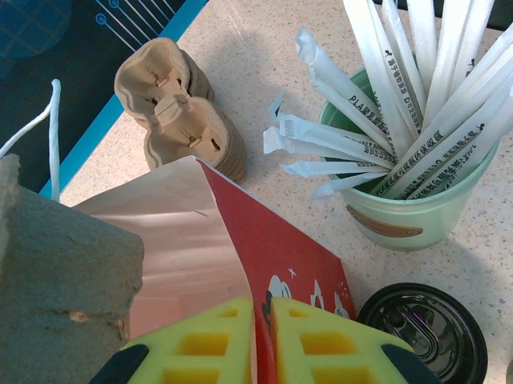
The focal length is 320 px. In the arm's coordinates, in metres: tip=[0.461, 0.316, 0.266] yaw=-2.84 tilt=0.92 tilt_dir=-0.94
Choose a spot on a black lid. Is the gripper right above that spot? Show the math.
Black lid: at (419, 314)
Going straight down, the gripper lands at: (360, 320)
Gap right in the image ≈ 0.051 m
Gap up in the image ≈ 0.004 m
Image right, in the arm's axes = (cos(yaw), sin(yaw)) = (cos(-2.84), sin(-2.84)) = (-0.955, -0.297)
Image up, in the arm's axes = (-sin(yaw), cos(yaw)) = (0.297, -0.955)
Move = gap right × image right + gap up × image up = 0.051 × (-0.955, -0.297) + 0.004 × (0.297, -0.955) = (-0.048, -0.019) m
Goal = tip + move = (0.461, 0.316) + (-0.048, -0.019) = (0.413, 0.297) m
Distance to move = √((-0.048)² + (-0.019)²) = 0.052 m
Lined up (within 0.02 m)? 0.052 ≥ 0.02, so no
